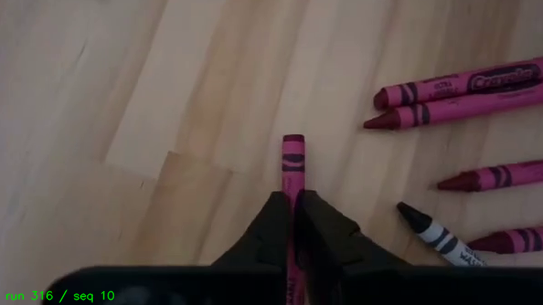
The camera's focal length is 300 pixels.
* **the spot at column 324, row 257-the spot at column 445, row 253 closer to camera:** spot at column 324, row 257
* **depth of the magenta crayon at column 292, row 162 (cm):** 10.1
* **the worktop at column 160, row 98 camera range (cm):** 11.2
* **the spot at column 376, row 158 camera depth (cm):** 11.1
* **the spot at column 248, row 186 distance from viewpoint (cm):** 10.9
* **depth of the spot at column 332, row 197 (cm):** 10.9
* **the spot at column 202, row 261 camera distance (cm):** 10.5
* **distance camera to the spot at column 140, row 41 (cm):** 11.5
